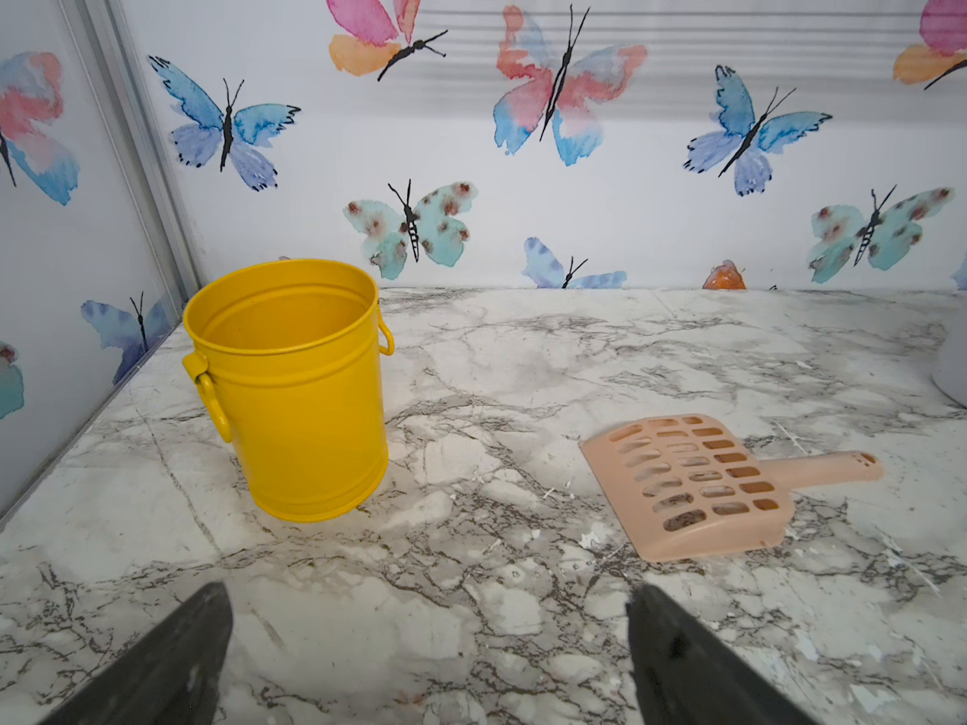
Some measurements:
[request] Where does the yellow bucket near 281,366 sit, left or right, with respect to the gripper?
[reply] left
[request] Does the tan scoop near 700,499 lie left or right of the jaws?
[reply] right
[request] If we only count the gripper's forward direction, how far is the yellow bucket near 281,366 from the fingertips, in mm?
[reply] 97 mm
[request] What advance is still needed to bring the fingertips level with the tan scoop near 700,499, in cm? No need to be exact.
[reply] 11 cm
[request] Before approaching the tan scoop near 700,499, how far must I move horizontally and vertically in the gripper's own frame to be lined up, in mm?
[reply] 155 mm to the right, 77 mm down
